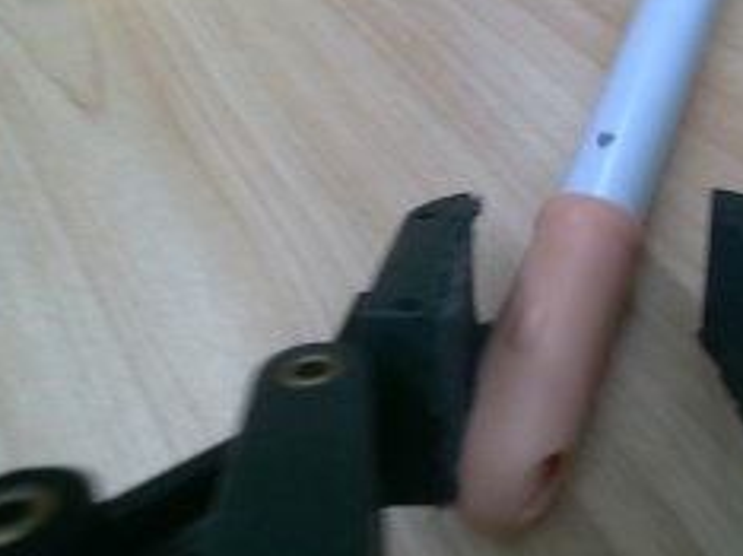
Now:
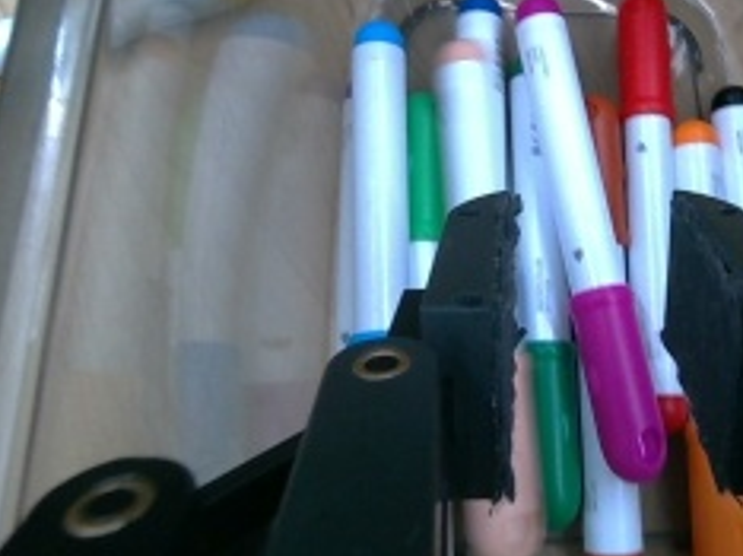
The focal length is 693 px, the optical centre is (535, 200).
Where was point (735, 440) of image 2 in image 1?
on the gripper
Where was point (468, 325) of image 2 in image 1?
on the gripper
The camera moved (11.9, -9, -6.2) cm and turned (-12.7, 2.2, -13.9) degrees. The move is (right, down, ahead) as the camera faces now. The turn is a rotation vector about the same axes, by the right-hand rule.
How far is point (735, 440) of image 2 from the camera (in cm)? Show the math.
Match in image 1: it moves with the camera, so can't triangulate
Depth ≈ 7.7 cm
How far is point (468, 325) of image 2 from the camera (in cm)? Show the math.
Match in image 1: it moves with the camera, so can't triangulate
Depth ≈ 7.3 cm
